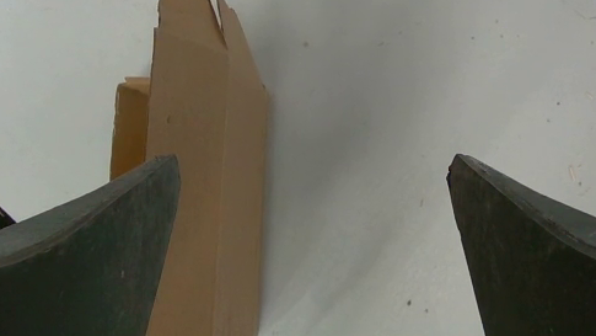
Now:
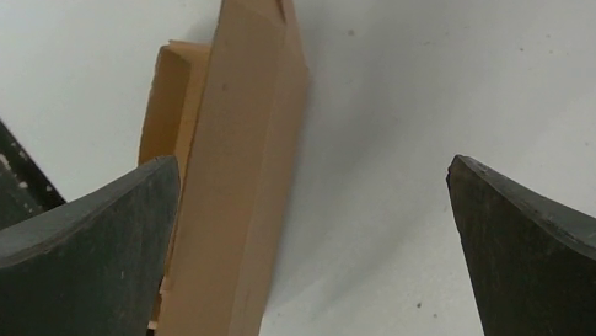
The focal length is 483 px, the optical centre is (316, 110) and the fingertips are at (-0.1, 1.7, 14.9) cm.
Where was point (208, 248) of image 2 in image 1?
[176, 278]
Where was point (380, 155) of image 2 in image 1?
[353, 161]
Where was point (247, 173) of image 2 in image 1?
[208, 198]
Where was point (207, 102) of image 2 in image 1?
[152, 136]
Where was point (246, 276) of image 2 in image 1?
[225, 299]
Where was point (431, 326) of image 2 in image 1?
[424, 322]
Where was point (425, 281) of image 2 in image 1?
[412, 278]
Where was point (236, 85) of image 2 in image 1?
[182, 114]
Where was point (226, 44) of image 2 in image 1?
[165, 79]
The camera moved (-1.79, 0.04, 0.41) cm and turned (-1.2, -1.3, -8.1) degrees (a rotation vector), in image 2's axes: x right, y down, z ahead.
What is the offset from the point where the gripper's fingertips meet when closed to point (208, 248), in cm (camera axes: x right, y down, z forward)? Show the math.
Match in image 1: (176, 278)
Lens distortion: small
With the camera's turn undone = (176, 278) rotated by (1.2, 1.3, 8.1) degrees = (167, 245)
Shift in x = 167 - 208 = -41 px
Pixels from centre = 167 - 316 = -149 px
Depth = (focal length * move right - pixels from centre * move ahead) / shift = (483 * (-1.79) - (-149) * 0.41) / (-41) = (-864.57 - (-61.09)) / (-41) = -803.48 / (-41) = 19.6 cm
Right of the camera = (x - centre x) * depth / focal length = (208 - 316) * 19.6 / 483 = -4.4 cm
Down from the camera = (y - centre y) * depth / focal length = (248 - 110) * 19.6 / 483 = 5.6 cm
From the fingertips = (right, down, depth) - fingertips = (-4.4, 5.6, 19.6) - (-0.1, 1.7, 14.9) = (-4.3, 3.9, 4.7) cm
Would closing now pinch that exact spot? no
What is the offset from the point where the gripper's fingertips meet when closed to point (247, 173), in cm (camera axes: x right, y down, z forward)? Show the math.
Match in image 1: (208, 198)
Lens distortion: small
With the camera's turn undone = (208, 198) rotated by (1.2, 1.3, 8.1) degrees = (209, 172)
Shift in x = 209 - 247 = -38 px
Pixels from centre = 209 - 316 = -107 px
Depth = (focal length * move right - pixels from centre * move ahead) / shift = (483 * (-1.79) - (-107) * 0.41) / (-38) = (-864.57 - (-43.87)) / (-38) = -820.7 / (-38) = 21.6 cm
Right of the camera = (x - centre x) * depth / focal length = (247 - 316) * 21.6 / 483 = -3.1 cm
Down from the camera = (y - centre y) * depth / focal length = (173 - 110) * 21.6 / 483 = 2.8 cm
From the fingertips = (right, down, depth) - fingertips = (-3.1, 2.8, 21.6) - (-0.1, 1.7, 14.9) = (-3.0, 1.1, 6.7) cm
Would closing now pinch that exact spot? no
